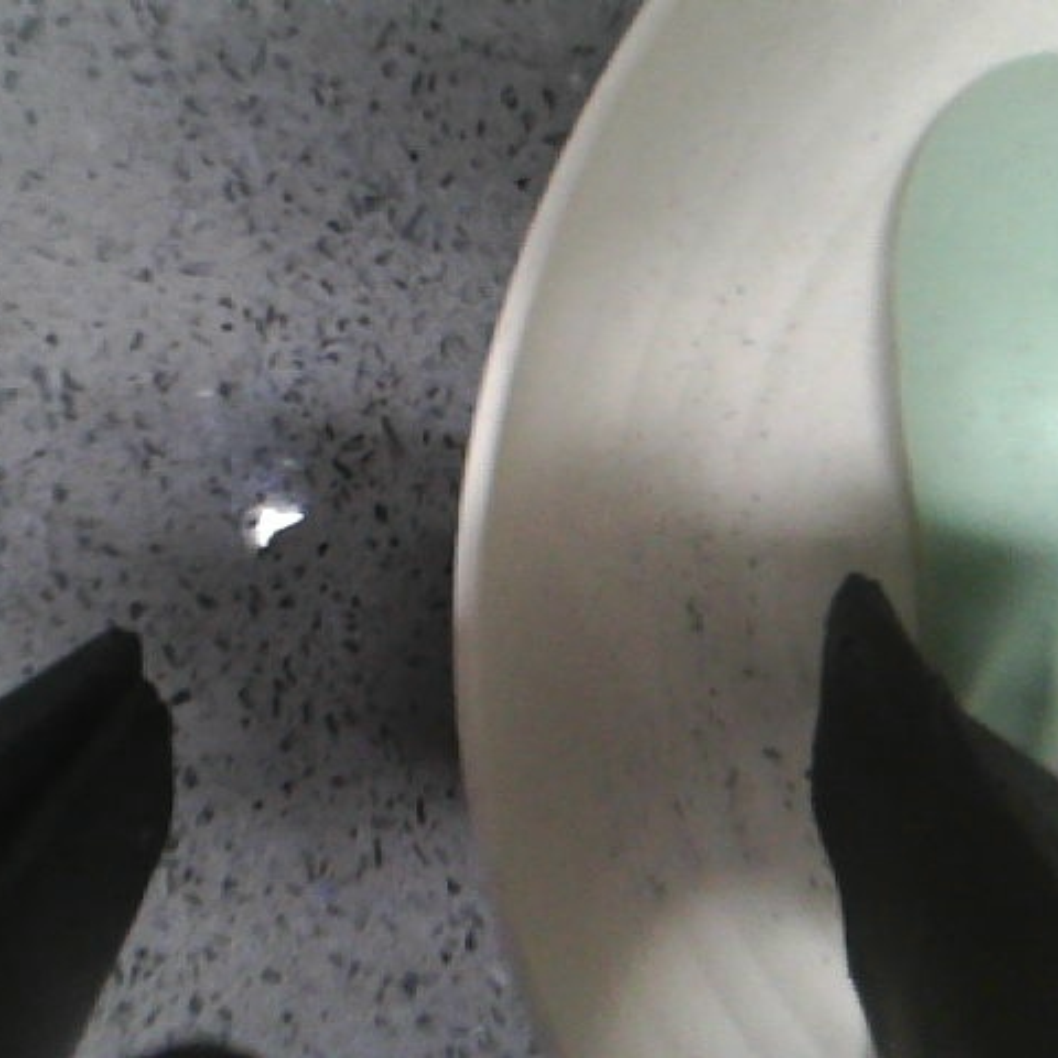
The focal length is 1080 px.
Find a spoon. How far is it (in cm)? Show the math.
Position in the image: (1054, 303)
Edges: (1055, 56), (1055, 752)
Apparent span = 752 - 56 = 696 px
Physical span ≈ 8.6 cm
Distance = focal length * physical span / apparent span = 1080 * 8.6 / 696 = 13.3 cm
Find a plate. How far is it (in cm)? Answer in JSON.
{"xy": [682, 474], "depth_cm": 13.4}
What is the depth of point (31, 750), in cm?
8.4
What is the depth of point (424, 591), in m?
0.14
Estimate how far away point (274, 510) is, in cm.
14.6
